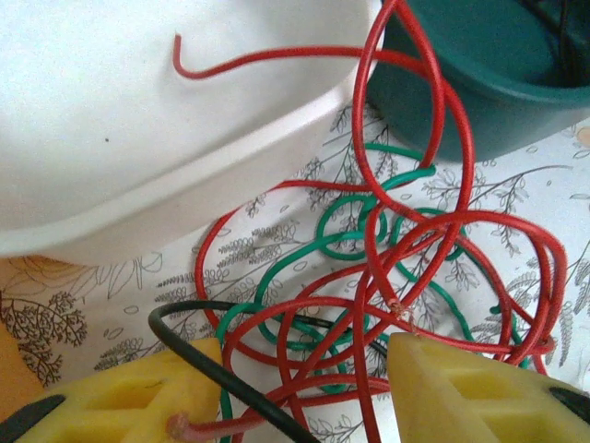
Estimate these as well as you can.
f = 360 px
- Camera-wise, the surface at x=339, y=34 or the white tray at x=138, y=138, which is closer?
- The surface at x=339, y=34 is closest.
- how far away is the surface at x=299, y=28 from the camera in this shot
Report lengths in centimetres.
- Looks like 16.7 cm.
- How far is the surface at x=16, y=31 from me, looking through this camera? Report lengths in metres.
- The surface at x=16, y=31 sits about 0.182 m away.
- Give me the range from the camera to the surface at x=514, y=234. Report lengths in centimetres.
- Depth: 16.8 cm.
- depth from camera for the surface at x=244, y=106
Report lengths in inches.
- Looks like 7.0 in.
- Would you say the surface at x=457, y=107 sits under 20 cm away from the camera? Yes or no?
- yes
